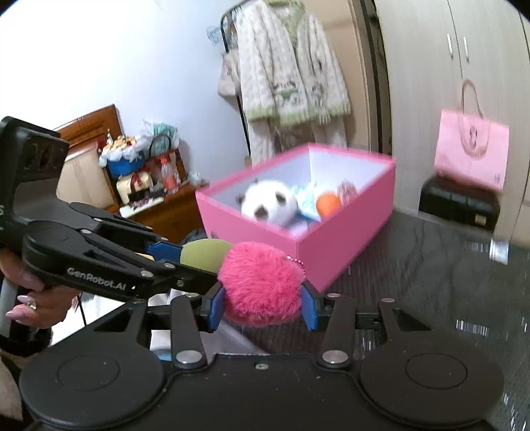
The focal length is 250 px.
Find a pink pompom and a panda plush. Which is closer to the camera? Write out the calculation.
Pink pompom: at (261, 283), depth ≈ 13.1 cm
Panda plush: at (268, 202), depth ≈ 33.7 cm
Compare the depths: 13.1 < 33.7
Closer: pink pompom
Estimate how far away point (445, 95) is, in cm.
68.5
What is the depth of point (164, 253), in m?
0.199
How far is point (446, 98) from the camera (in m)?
0.688
